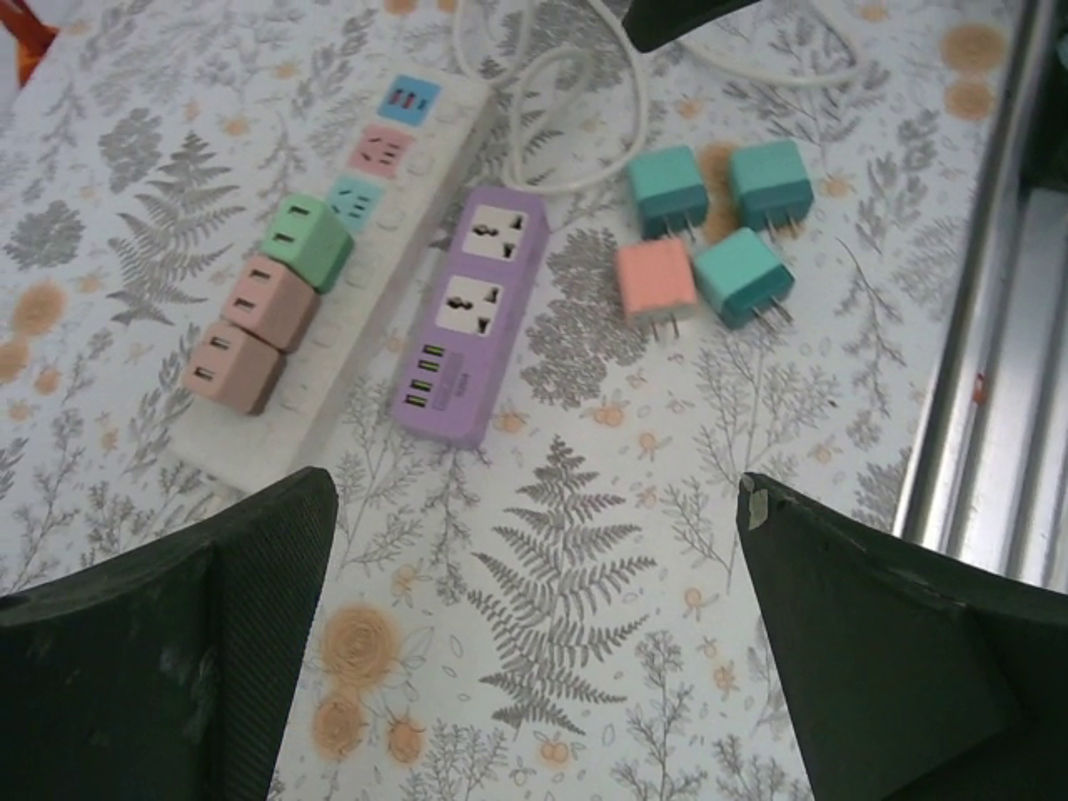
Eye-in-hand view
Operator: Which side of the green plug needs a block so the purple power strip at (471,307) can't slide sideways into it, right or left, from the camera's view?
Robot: Right
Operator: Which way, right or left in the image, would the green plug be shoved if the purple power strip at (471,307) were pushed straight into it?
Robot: Left
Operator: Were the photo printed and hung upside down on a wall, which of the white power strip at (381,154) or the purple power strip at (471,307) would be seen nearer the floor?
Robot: The white power strip
